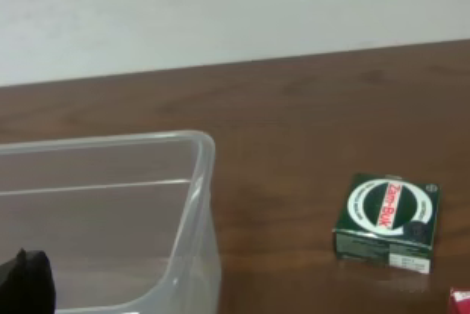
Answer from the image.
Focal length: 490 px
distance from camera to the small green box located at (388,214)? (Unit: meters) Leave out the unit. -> 0.322
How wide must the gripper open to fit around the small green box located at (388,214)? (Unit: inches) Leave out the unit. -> 2.3
